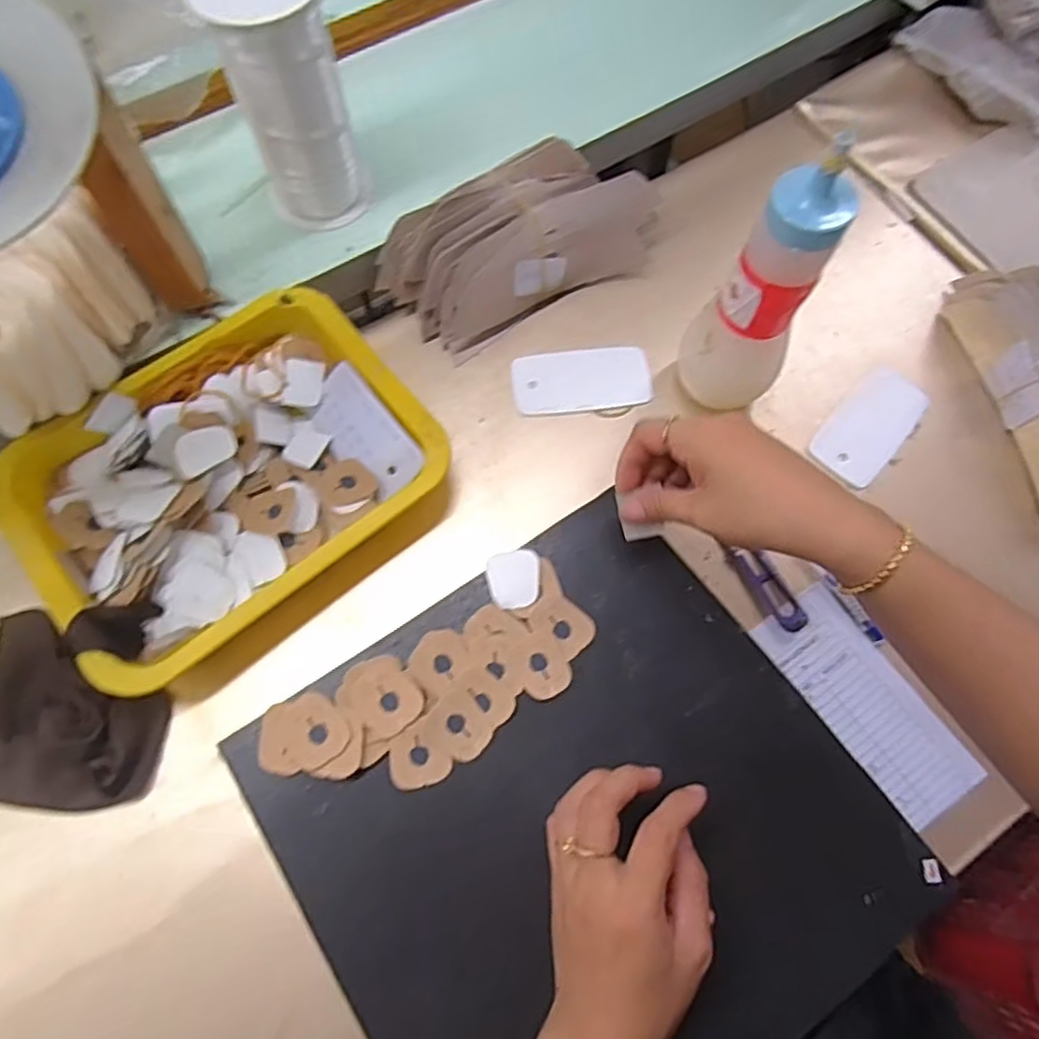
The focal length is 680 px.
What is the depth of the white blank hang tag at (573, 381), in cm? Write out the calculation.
Opposite edges: (511, 389), (651, 375)
Actual span: about 10.6 cm
Span in pixels = sqrt((651 - 511)^2 + (389 - 375)^2) = 141 px
Depth = focal length * actual span / span in pixels = 680 * 10.6 / 141 = 51.1 cm
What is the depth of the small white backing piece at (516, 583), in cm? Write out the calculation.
Opposite edges: (513, 550), (513, 611)
Actual span: about 3.9 cm
Span in pixels = 611 - 550 = 61 px
Depth = focal length * actual span / span in pixels = 680 * 3.9 / 61 = 43.5 cm
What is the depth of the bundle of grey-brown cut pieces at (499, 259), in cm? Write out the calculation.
Opposite edges: (389, 297), (648, 181)
Actual span: about 21.8 cm
Span in pixels = sqrt((648 - 389)^2 + (297 - 181)^2) = 284 px
Depth = focal length * actual span / span in pixels = 680 * 21.8 / 284 = 52.2 cm
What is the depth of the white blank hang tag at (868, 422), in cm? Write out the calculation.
Opposite edges: (910, 381), (831, 473)
Actual span: about 9.1 cm
Span in pixels = sqrt((910 - 831)^2 + (473 - 381)^2) = 121 px
Depth = focal length * actual span / span in pixels = 680 * 9.1 / 121 = 51.1 cm
